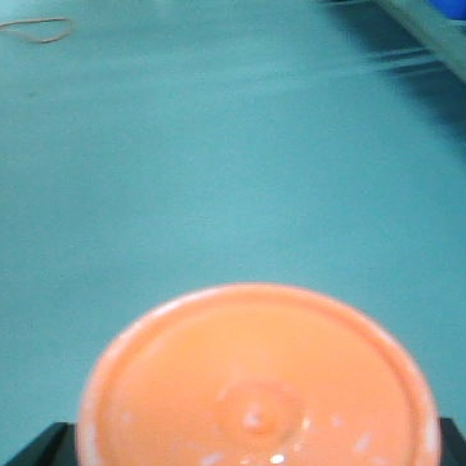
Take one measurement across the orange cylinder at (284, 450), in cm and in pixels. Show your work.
Real size ≈ 5.0 cm
Opposite edges: (77, 450), (440, 450)
Apparent size = 440 - 77 = 363 px
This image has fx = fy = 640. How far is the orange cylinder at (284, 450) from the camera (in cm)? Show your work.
Distance from the camera = focal length · real size / apparent size = 640 · 5.0 / 363 = 8.8 cm
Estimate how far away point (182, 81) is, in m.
2.182
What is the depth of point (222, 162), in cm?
188.5
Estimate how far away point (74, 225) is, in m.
1.674
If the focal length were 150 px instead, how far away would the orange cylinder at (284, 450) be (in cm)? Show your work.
Distance from the camera = focal length · real size / apparent size = 150 · 5.0 / 363 = 2.1 cm
